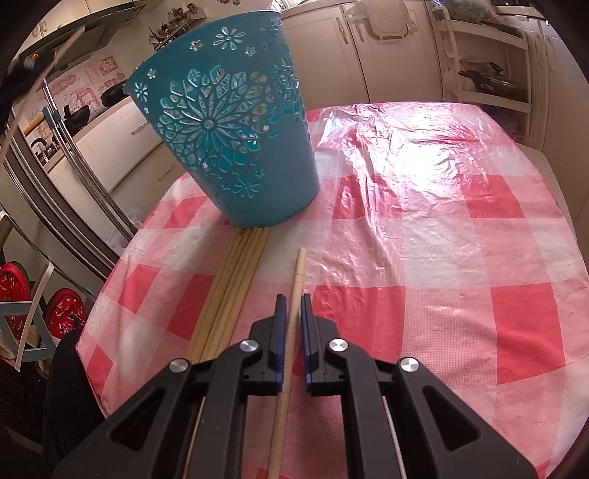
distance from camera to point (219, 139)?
It's 12.5 cm away.
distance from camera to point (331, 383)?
It's 6.6 cm away.
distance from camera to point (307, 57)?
It's 78.2 cm away.
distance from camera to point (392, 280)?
It's 12.1 cm away.
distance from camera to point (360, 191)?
It's 18.0 cm away.
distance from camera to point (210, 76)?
It's 9.2 cm away.
